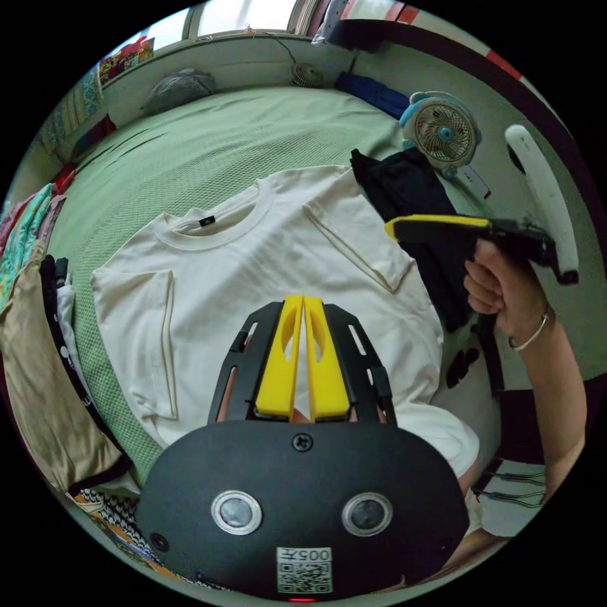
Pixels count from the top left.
distance camera the white cotton t-shirt near x=279, y=252
The distance from the camera to the white cotton t-shirt near x=279, y=252 comes out to 23.3 cm.
closer to camera: the surface at x=356, y=459 or the surface at x=179, y=221?
The nearer to the camera, of the surface at x=356, y=459 and the surface at x=179, y=221, is the surface at x=356, y=459.
The surface at x=217, y=258 is how far from the camera?
Measured from the camera, the surface at x=217, y=258 is 21.6 cm away.
What's the camera depth reading for the small black neck label?
The camera sees the small black neck label at a depth of 21.7 cm.
